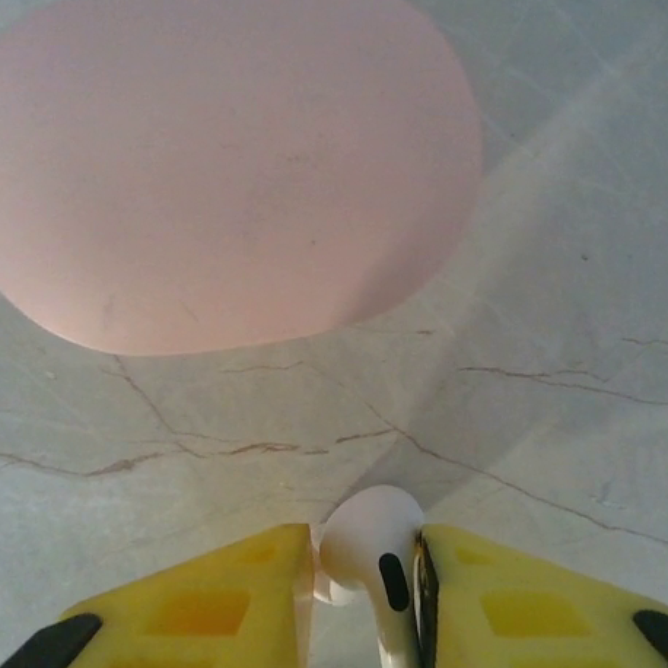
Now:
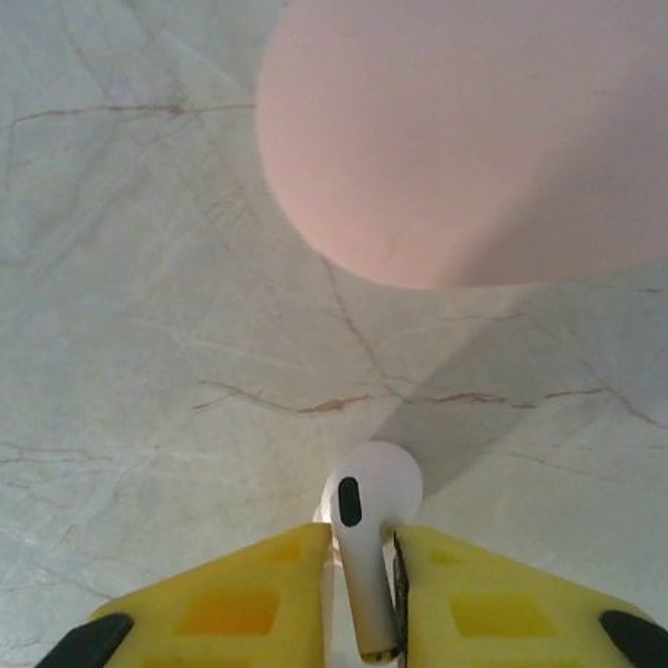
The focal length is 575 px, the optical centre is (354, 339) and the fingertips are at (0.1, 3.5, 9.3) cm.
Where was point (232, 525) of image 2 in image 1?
[27, 601]
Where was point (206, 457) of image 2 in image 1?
out of view
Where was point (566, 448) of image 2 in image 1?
[361, 490]
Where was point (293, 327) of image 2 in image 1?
[71, 388]
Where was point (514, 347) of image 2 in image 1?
[299, 395]
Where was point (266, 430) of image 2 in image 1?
[53, 498]
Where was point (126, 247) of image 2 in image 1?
out of view
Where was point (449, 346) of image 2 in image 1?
[235, 398]
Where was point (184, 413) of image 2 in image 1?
out of view
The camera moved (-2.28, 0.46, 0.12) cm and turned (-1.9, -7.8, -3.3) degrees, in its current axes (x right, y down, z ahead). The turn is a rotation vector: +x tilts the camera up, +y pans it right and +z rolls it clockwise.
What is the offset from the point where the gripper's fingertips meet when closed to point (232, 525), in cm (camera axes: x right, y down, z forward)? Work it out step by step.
In image 1: (27, 601)
Lens distortion: small
Without the rotation = (27, 601) rotated by (1.9, 7.8, 3.3) degrees = (115, 547)
Disparity in x = 115 - 232 = -117 px
Pixels from centre = 115 - 354 = -239 px
Depth = (focal length * move right - pixels from centre * move ahead) / disparity = (575 * (-2.28) - (-239) * 0.12) / (-117) = (-1311 - (-28.68)) / (-117) = -1282.32 / (-117) = 11.0 cm
Right of the camera = (x - centre x) * depth / focal length = (232 - 354) * 11.0 / 575 = -2.3 cm
Down from the camera = (y - centre y) * depth / focal length = (525 - 339) * 11.0 / 575 = 3.6 cm
Offset = (right, down, depth) - fingertips = (-2.3, 3.6, 11.0) - (0.1, 3.5, 9.3) = (-2.4, 0.1, 1.7) cm
Between the fingers? maybe
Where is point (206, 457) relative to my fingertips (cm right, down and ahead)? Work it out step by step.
In image 1: out of view, so can't triangulate
Depth by eye ~ 10.3 cm
Right of the camera = (x - centre x) * depth / focal length = (206 - 354) * 10.3 / 575 = -2.7 cm
Down from the camera = (y - centre y) * depth / focal length = (457 - 339) * 10.3 / 575 = 2.1 cm
Offset = (right, down, depth) - fingertips = (-2.7, 2.1, 10.3) - (0.1, 3.5, 9.3) = (-2.8, -1.4, 1.0) cm
Between the fingers? no
